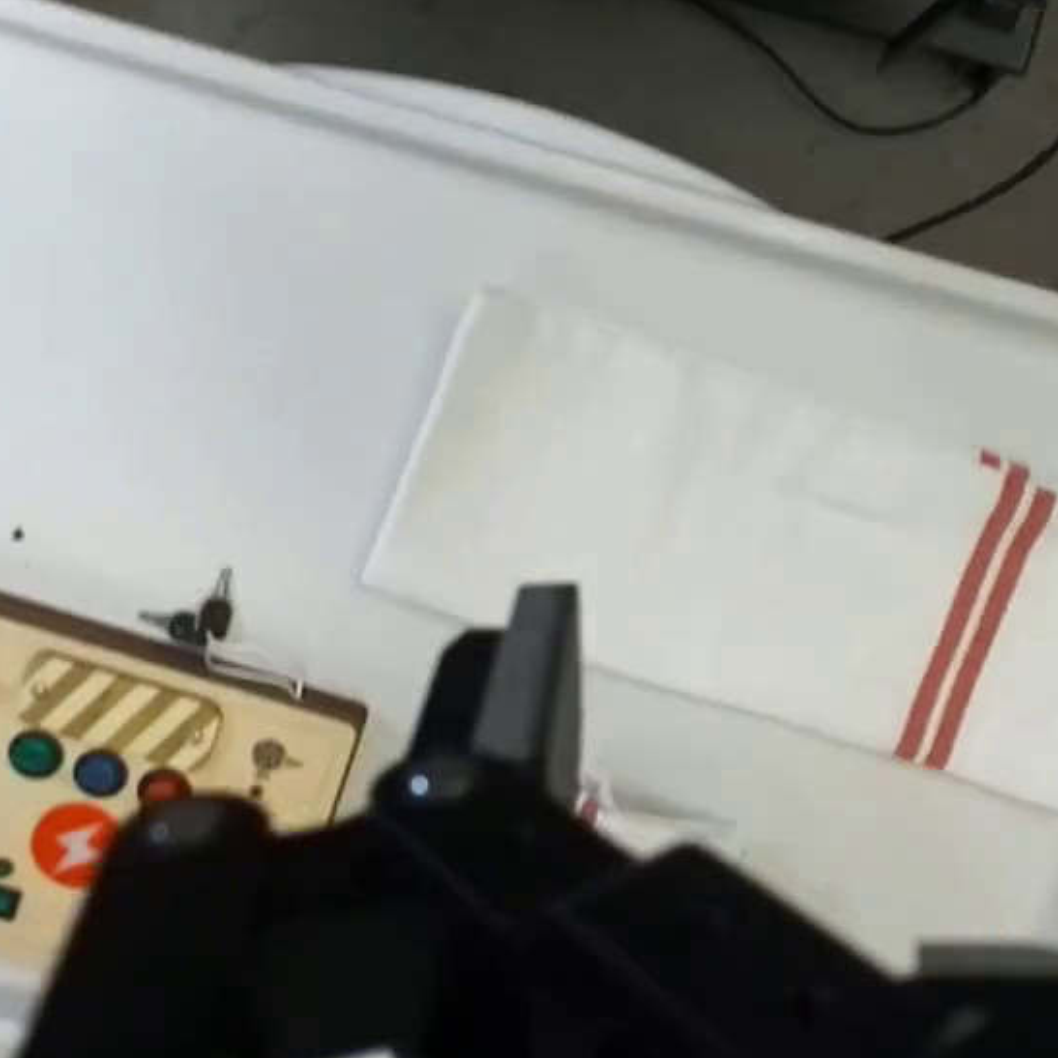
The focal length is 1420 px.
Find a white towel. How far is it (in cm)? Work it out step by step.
Position in the image: (840, 575)
Endpoints: (735, 707), (835, 412)
Span in pixels = √((835 − 735)² + (707 − 412)²) = 311 px
Physical span ≈ 14.1 cm
Distance from the camera = focal length × physical span ÷ span in pixels = 1420 × 14.1 ÷ 311 = 64.4 cm
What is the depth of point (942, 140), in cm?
148.9
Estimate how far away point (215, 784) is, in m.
0.607
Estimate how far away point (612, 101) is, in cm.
147.2
